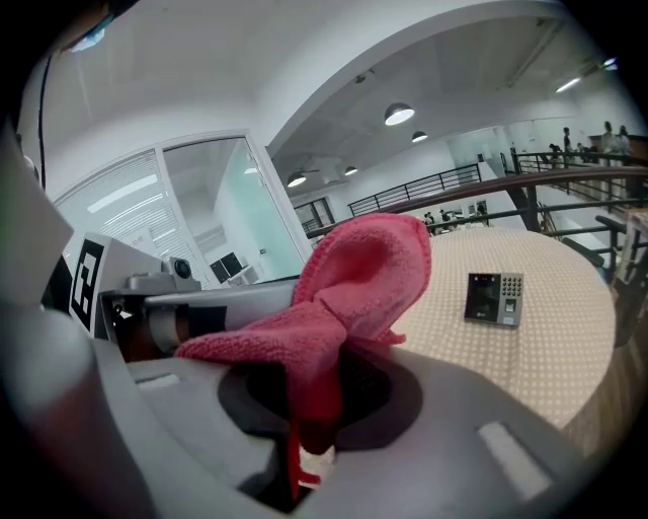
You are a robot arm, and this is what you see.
How much more distant from the viewpoint is the surface at (x=418, y=187) than the surface at (x=446, y=258)? roughly 445 cm
How much more distant from the viewpoint is the surface at (x=400, y=169) than the surface at (x=281, y=139)? roughly 359 cm
How much more distant from the viewpoint is the surface at (x=276, y=214) than the surface at (x=446, y=350)? roughly 131 cm
need distance the surface at (x=400, y=169) to the surface at (x=281, y=139) roughly 525 cm
What's the range from the camera to the surface at (x=309, y=245)? roughly 175 cm
